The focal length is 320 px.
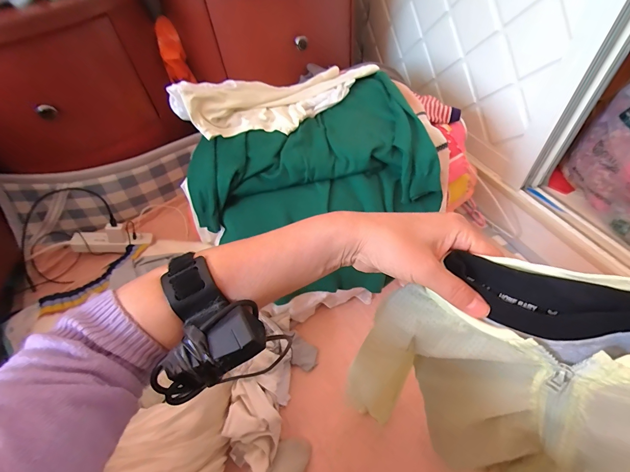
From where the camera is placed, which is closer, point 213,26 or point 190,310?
point 190,310

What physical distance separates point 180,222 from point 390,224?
2.913 ft

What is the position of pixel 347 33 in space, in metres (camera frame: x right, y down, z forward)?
(0.095, -0.586, 0.910)

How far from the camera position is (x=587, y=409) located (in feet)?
0.667

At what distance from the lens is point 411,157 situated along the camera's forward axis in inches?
21.59

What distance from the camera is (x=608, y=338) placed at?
0.200 metres

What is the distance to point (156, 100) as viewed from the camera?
84.2 cm

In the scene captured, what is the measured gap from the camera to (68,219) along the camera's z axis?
2.736 feet

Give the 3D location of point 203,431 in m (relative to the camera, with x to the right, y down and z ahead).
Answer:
(-0.181, 0.319, 0.513)

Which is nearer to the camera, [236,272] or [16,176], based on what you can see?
[236,272]

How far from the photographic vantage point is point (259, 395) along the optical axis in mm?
544

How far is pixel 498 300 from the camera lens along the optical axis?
0.232 metres

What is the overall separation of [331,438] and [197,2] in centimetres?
93.0

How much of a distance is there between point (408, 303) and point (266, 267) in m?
0.132

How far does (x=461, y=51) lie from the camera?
774 mm

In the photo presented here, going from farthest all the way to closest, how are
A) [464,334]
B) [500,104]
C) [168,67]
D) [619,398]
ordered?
[168,67] > [500,104] > [464,334] > [619,398]

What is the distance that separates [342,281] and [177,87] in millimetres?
456

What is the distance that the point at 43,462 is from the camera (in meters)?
0.165

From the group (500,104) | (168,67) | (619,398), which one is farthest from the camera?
(168,67)

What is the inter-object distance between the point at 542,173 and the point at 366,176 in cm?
45.1

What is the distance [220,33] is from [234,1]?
7.7cm

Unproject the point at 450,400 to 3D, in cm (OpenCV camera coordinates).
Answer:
(15.4, 18.7, 35.7)

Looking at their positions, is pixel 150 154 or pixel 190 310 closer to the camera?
pixel 190 310
